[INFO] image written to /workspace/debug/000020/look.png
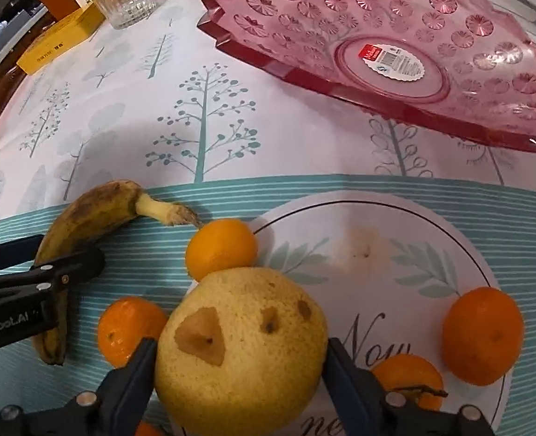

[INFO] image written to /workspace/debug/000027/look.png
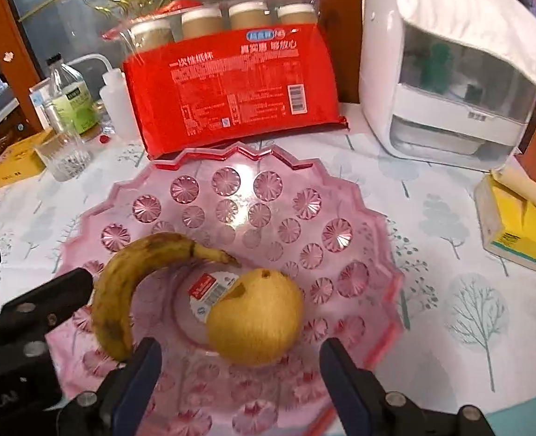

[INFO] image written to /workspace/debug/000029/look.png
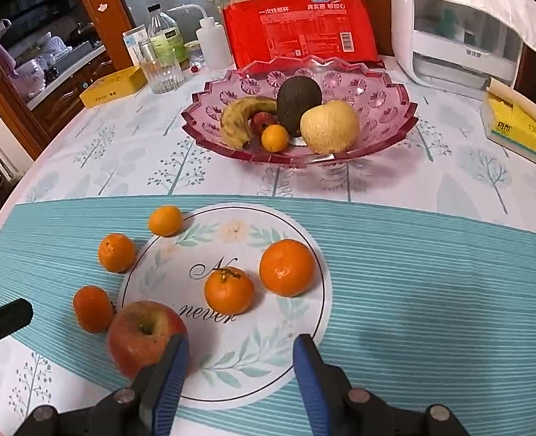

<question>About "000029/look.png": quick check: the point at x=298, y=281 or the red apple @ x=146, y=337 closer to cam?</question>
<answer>red apple @ x=146, y=337</answer>
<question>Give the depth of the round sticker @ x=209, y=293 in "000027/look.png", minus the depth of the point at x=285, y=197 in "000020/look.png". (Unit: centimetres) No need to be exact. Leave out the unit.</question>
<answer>8</answer>
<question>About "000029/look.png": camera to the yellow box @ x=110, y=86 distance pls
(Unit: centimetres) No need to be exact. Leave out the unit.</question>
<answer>59</answer>
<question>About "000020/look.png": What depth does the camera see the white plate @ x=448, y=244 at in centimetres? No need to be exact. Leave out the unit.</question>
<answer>14</answer>
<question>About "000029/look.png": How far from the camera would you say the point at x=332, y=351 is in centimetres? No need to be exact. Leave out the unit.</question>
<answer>20</answer>
